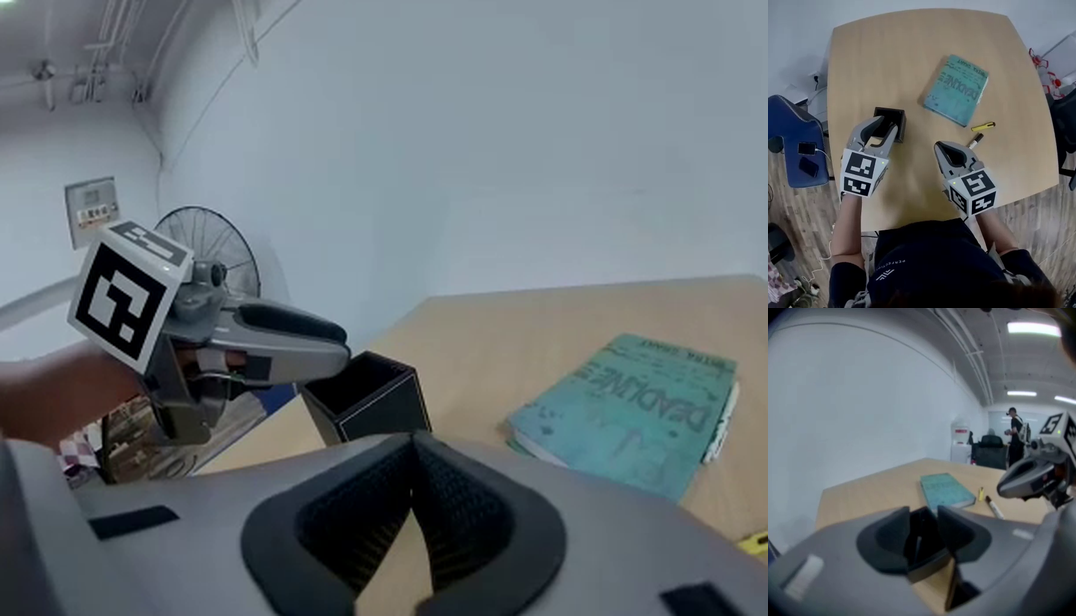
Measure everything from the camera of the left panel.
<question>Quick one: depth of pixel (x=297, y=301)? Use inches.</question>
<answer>52.6 inches</answer>
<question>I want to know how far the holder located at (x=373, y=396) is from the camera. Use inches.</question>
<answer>8.5 inches</answer>
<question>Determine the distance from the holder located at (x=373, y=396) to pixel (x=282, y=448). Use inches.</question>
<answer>9.1 inches</answer>
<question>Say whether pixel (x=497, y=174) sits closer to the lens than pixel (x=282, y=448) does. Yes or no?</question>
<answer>No</answer>
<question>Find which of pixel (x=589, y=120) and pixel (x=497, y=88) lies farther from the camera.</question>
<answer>Pixel (x=497, y=88)</answer>
